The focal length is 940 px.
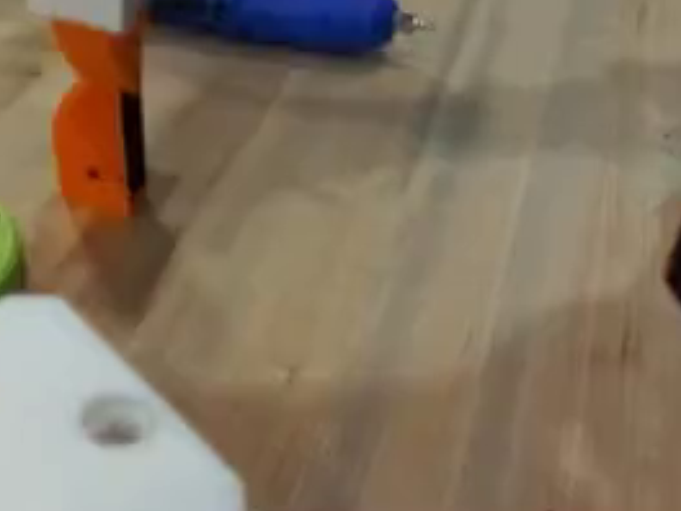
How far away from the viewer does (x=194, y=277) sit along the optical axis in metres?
0.415

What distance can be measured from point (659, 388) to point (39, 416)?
31.1 centimetres

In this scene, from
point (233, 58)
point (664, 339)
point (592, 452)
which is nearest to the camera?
point (592, 452)

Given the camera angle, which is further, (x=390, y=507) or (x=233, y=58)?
(x=233, y=58)

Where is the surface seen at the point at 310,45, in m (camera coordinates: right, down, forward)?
(-0.018, -0.128, 0.566)

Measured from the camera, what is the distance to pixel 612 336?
1.343 feet

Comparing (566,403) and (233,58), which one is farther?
(233,58)

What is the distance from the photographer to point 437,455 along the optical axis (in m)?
0.355

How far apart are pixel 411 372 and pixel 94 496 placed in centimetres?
27.2

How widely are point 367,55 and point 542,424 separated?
28.7cm

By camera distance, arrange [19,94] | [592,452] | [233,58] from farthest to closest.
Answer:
1. [233,58]
2. [19,94]
3. [592,452]

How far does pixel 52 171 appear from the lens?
0.464 metres

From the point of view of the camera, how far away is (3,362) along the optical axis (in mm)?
136

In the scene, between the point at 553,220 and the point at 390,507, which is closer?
the point at 390,507

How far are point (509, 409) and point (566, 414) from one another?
0.021 metres

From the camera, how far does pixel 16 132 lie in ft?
1.606

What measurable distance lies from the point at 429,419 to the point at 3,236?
19.3cm

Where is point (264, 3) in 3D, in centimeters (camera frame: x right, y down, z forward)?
(-4.6, -15.0, 55.2)

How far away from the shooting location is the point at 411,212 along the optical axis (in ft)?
1.519

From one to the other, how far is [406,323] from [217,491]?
285 mm

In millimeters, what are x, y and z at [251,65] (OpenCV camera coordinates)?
(-54, -115, 559)

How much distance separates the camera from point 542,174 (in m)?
0.496

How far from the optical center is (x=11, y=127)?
19.34 inches
